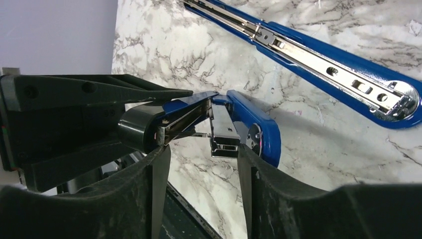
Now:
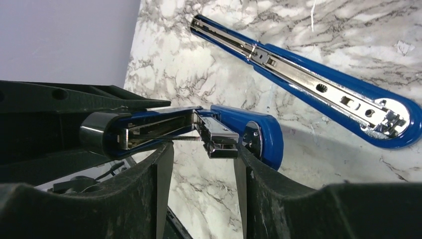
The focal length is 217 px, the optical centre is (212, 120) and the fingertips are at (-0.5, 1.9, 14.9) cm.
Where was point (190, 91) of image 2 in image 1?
[188, 72]
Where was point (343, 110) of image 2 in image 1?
[354, 94]
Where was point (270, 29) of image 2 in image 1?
[272, 5]
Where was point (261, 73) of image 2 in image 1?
[265, 54]
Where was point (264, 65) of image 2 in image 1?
[270, 46]
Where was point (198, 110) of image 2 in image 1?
[213, 97]
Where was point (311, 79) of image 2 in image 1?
[321, 62]
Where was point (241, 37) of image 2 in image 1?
[242, 14]
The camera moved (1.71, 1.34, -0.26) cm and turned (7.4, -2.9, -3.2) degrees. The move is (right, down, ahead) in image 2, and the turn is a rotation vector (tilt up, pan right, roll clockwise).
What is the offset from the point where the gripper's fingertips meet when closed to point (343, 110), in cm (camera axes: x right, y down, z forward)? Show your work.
In image 1: (354, 94)
Lens distortion: small
Without the rotation = (354, 94) rotated by (-7.4, 2.9, 3.2) degrees = (370, 130)
Parallax in x = 370 - 343 = 27 px
Pixels from centre = 370 - 212 = 158 px
Depth = (focal length * move right - pixels from centre * move ahead) / parallax = (217 * 1.71 - 158 * (-0.26)) / 27 = (371.07 - (-41.08)) / 27 = 412.15 / 27 = 15.3 cm
Right of the camera ~ 9.4 cm
Down from the camera ~ -0.7 cm
From the fingertips = (right, down, depth) - fingertips = (9.4, -0.7, 15.3) - (-0.5, 1.9, 14.9) = (9.9, -2.6, 0.4) cm
Between the fingers? no
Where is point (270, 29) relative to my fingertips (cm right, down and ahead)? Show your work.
In image 1: (272, 5)
Lens distortion: small
Without the rotation = (272, 5) rotated by (-7.4, 2.9, 3.2) degrees = (286, 41)
Parallax in x = 286 - 270 = 16 px
Pixels from centre = 286 - 212 = 74 px
Depth = (focal length * move right - pixels from centre * move ahead) / parallax = (217 * 1.71 - 74 * (-0.26)) / 16 = (371.07 - (-19.24)) / 16 = 390.31 / 16 = 24.4 cm
Right of the camera ~ 6.6 cm
Down from the camera ~ -10.4 cm
From the fingertips = (right, down, depth) - fingertips = (6.6, -10.4, 24.4) - (-0.5, 1.9, 14.9) = (7.1, -12.3, 9.5) cm
Between the fingers? no
